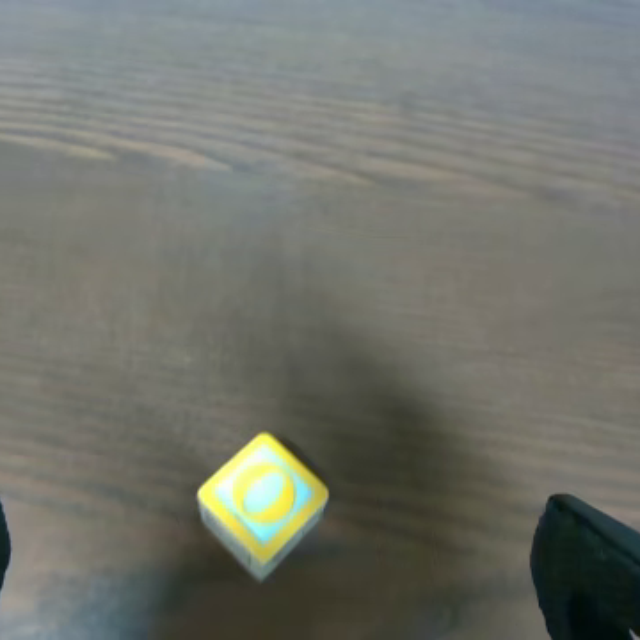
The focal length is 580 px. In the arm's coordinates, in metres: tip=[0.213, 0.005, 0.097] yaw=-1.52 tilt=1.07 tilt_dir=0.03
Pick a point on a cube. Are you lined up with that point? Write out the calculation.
Cube: at (264, 498)
Spot straight below the gripper: (245, 620)
Error right in the picture ~ 0.003 m
Error up in the picture ~ 0.029 m
Picture right, in the arm's axes = (cos(yaw), sin(yaw)) = (cos(-1.52), sin(-1.52)) = (0.051, -0.999)
Picture up, in the arm's axes = (-sin(yaw), cos(yaw)) = (0.999, 0.051)
Move = error right * picture right + error up * picture up = 0.003 * (0.051, -0.999) + 0.029 * (0.999, 0.051) = (0.029, -0.002) m
Target = tip + move = (0.213, 0.005) + (0.029, -0.002) = (0.242, 0.003) m
Distance to move = sqrt(0.029**2 + (-0.002)**2) = 0.029 m
Lined up (within 0.02 m)? 0.029 >= 0.02, so no
